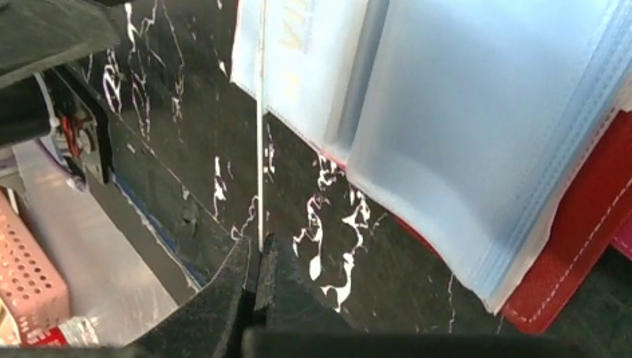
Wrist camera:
Measured from the camera, the closer of the spot at pixel (2, 233) and the spot at pixel (418, 239) is the spot at pixel (418, 239).
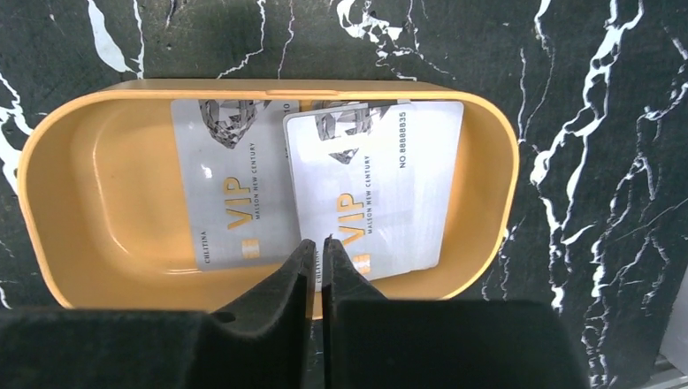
Measured from the camera, the closer of the spot at pixel (407, 324) and the spot at pixel (544, 253) is the spot at pixel (407, 324).
